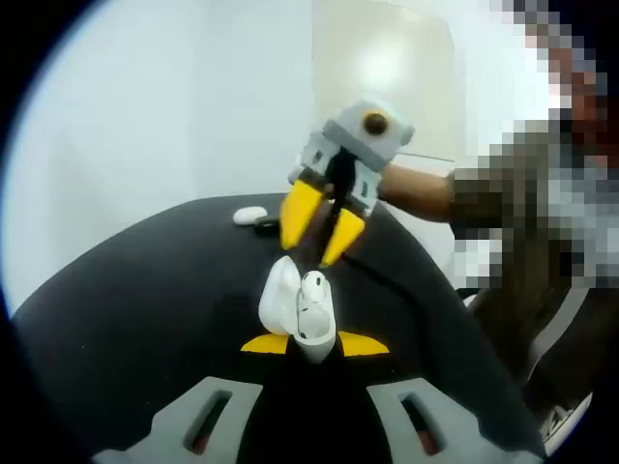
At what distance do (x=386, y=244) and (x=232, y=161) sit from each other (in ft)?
2.227

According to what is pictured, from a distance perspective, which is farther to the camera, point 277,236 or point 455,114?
point 455,114

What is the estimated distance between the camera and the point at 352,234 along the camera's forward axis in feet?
0.470

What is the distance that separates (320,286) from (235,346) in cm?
7.0

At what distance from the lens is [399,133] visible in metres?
0.163

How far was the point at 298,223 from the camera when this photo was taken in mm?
127

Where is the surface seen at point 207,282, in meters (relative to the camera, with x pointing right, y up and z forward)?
(-0.110, -0.045, 0.183)

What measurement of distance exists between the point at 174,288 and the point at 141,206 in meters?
0.529

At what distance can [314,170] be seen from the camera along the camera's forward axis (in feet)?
0.507

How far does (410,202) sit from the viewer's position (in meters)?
0.284

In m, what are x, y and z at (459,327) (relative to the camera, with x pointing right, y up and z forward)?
(0.107, -0.066, 0.114)

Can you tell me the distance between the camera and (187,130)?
2.044 ft

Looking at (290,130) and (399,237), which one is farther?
(290,130)

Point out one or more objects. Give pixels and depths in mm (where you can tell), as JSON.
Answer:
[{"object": "black table", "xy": [145, 309]}, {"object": "white earphone", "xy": [312, 288], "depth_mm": 114}, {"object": "open white charging case", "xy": [316, 333], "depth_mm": 89}]

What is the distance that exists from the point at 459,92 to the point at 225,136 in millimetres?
970

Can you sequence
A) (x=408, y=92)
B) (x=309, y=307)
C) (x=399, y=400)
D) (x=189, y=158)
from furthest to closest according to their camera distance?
(x=189, y=158) → (x=408, y=92) → (x=309, y=307) → (x=399, y=400)

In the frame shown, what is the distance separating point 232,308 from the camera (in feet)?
0.490

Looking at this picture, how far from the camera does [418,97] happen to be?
0.562 m
